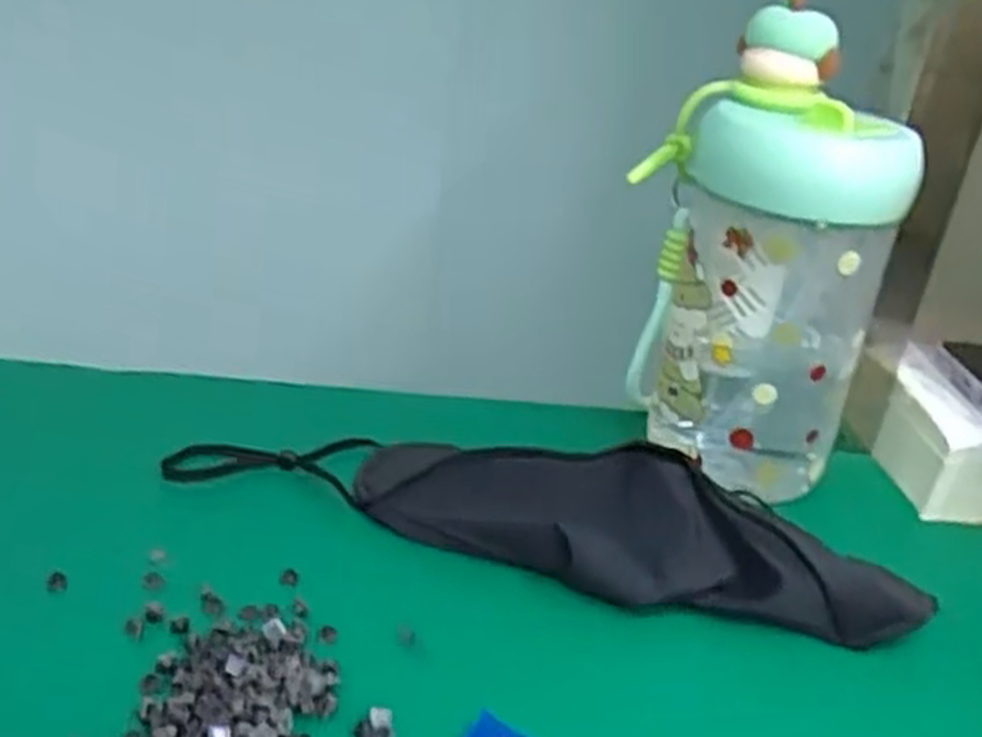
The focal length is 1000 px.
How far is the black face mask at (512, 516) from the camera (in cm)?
38.8
